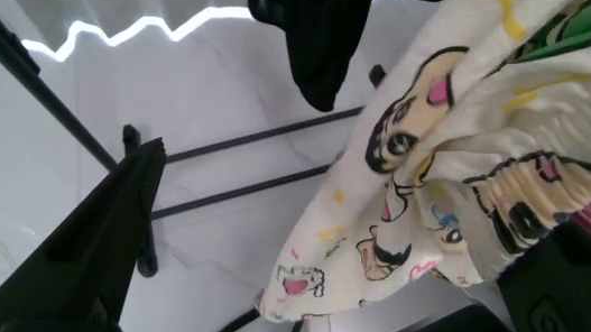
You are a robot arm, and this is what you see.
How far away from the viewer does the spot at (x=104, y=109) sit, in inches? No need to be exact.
38 inches
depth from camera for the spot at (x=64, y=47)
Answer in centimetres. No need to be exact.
99 centimetres
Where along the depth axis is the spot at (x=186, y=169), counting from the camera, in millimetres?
899 millimetres
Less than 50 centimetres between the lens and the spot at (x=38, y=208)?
nope
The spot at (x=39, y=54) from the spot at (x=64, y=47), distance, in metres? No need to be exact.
0.07 metres
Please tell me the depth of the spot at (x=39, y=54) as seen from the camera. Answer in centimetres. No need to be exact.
96 centimetres
